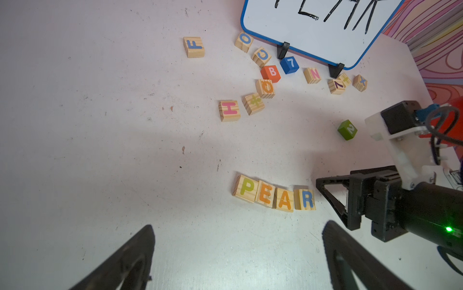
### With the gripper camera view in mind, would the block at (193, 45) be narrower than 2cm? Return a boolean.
False

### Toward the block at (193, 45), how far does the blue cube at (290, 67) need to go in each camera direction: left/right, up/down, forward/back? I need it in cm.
Left by 18.7cm, up by 0.7cm, back by 6.3cm.

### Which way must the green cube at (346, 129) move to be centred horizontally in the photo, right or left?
Left.

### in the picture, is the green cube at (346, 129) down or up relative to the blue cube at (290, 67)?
Down.

